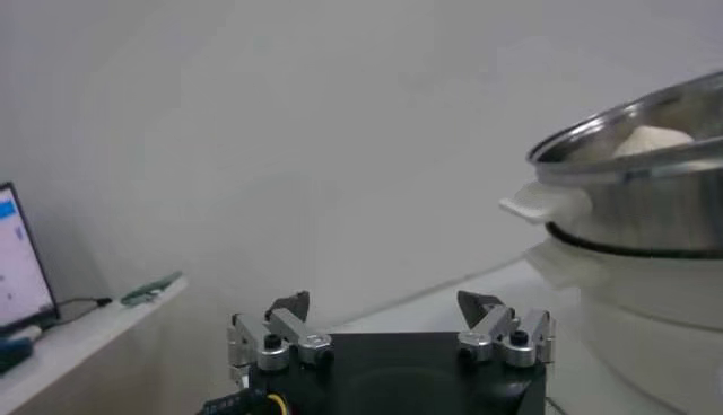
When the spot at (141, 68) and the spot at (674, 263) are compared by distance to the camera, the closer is the spot at (674, 263).
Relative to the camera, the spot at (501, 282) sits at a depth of 24 inches.
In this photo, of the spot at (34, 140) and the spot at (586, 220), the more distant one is the spot at (34, 140).
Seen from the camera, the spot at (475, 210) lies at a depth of 25 inches.
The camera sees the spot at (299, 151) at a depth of 25 inches.
